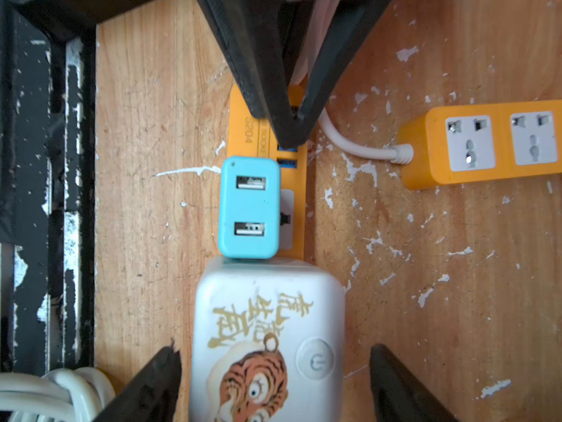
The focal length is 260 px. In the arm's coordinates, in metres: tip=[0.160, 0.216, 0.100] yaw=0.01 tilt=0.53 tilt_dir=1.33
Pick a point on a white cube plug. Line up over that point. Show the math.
White cube plug: pixel (267, 346)
Where the gripper would land: (275, 360)
Offset right in the image ≈ -0.004 m
Offset up in the image ≈ 0.008 m
Image right, in the arm's axes = (cos(yaw), sin(yaw)) = (cos(0.01), sin(0.01)) = (1.000, 0.010)
Image up, in the arm's axes = (-sin(yaw), cos(yaw)) = (-0.010, 1.000)
Move = offset right × image right + offset up × image up = -0.004 × (1.000, 0.010) + 0.008 × (-0.010, 1.000) = (-0.004, 0.008) m
Goal = tip + move = (0.160, 0.216) + (-0.004, 0.008) = (0.156, 0.224) m
Length of the move = √((-0.004)² + 0.008²) = 0.009 m
Lined up before the move (within 0.02 m)? 0.009 < 0.02, so yes
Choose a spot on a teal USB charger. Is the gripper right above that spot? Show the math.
Teal USB charger: pixel (250, 206)
Where the gripper would land: (275, 360)
Offset right in the image ≈ -0.009 m
Offset up in the image ≈ 0.053 m
Image right, in the arm's axes = (cos(yaw), sin(yaw)) = (cos(0.01), sin(0.01)) = (1.000, 0.010)
Image up, in the arm's axes = (-sin(yaw), cos(yaw)) = (-0.010, 1.000)
Move = offset right × image right + offset up × image up = -0.009 × (1.000, 0.010) + 0.053 × (-0.010, 1.000) = (-0.010, 0.053) m
Goal = tip + move = (0.160, 0.216) + (-0.010, 0.053) = (0.150, 0.269) m
Length of the move = √((-0.010)² + 0.053²) = 0.054 m
Lined up (within 0.02 m)? 0.054 ≥ 0.02, so no
